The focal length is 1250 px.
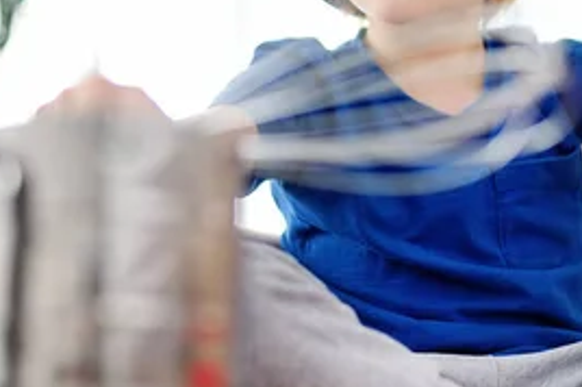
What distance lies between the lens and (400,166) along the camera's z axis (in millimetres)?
995

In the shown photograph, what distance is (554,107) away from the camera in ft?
3.30

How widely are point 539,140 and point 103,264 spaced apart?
64 cm

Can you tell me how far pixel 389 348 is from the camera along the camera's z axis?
0.69m

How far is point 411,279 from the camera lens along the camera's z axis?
0.93m

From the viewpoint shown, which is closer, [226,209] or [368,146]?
[226,209]

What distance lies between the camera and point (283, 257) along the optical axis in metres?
0.75

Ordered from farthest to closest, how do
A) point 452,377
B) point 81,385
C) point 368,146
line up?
point 368,146, point 452,377, point 81,385

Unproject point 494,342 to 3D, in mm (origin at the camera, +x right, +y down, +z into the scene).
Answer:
(143, 104, 880)

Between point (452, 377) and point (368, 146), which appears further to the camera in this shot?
point (368, 146)

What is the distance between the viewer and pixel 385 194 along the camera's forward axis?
0.96 m

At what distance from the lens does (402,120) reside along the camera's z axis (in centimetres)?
97

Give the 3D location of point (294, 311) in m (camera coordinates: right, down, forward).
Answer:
(0.00, 0.06, 0.68)

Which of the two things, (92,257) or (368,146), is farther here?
(368,146)

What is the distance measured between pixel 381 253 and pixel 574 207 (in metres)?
0.17

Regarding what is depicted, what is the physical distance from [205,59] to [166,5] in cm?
20

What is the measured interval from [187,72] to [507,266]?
2.20m

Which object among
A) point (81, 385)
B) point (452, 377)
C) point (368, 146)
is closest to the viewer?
point (81, 385)

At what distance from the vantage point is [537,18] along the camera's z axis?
436 centimetres

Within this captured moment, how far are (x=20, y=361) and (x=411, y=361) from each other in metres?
0.29

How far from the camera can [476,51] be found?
3.41 ft

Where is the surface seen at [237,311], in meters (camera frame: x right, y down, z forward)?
(-0.02, 0.04, 0.44)

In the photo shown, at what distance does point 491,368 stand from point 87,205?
0.46 meters
